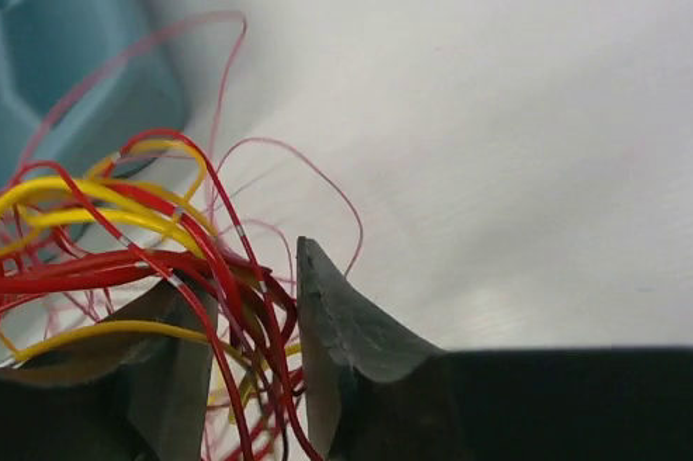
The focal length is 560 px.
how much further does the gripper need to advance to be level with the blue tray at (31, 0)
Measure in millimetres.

342 millimetres.

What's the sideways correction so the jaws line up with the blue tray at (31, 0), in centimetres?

Left by 20.2 centimetres.

